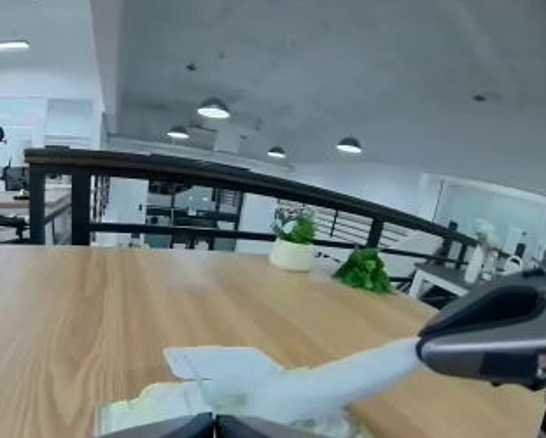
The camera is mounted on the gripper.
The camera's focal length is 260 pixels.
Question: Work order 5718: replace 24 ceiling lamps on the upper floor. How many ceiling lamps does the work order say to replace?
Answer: The work order says to replace 24 ceiling lamps.

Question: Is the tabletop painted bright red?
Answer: No, it's light brown.

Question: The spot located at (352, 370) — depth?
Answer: 0.17m

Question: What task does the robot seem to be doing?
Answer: A robot gripper seems to be pulling a soft white sheet up from a pack on the table.

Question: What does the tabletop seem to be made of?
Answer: Light brown wood

